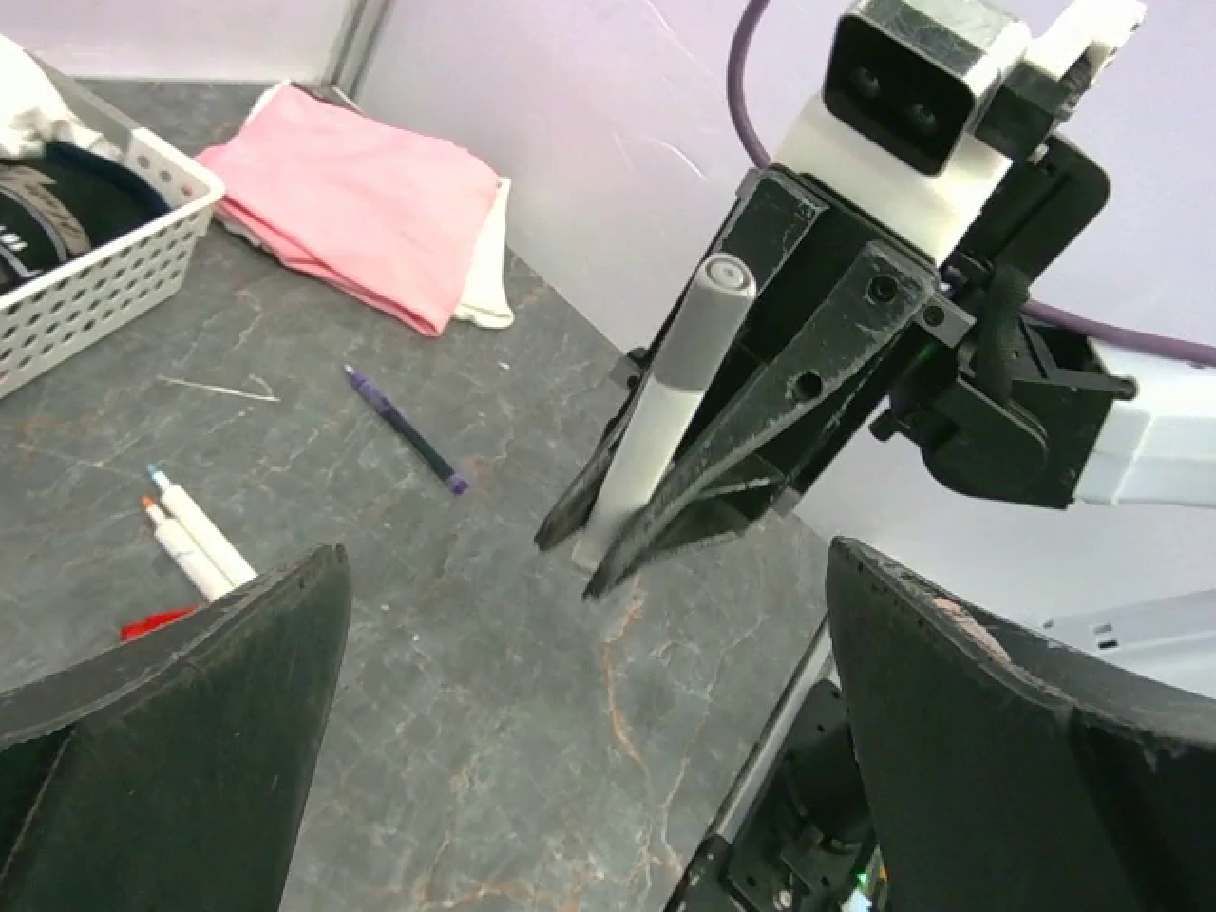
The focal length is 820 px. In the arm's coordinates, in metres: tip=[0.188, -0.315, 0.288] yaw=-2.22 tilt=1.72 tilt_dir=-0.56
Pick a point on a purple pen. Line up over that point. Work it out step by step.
Purple pen: pixel (361, 384)
Spot straight below the gripper: below the image
Error right in the image ≈ -0.032 m
Error up in the image ≈ 0.356 m
Image right, in the arm's axes = (cos(yaw), sin(yaw)) = (cos(-2.22), sin(-2.22)) = (-0.605, -0.797)
Image up, in the arm's axes = (-sin(yaw), cos(yaw)) = (0.797, -0.605)
Move = error right × image right + error up × image up = -0.032 × (-0.605, -0.797) + 0.356 × (0.797, -0.605) = (0.303, -0.190) m
New position = tip + move = (0.188, -0.315) + (0.303, -0.190) = (0.491, -0.505) m
Distance to move = √(0.303² + (-0.190)²) = 0.358 m
Lined up to begin with (within 0.02 m)? 0.358 ≥ 0.02, so no
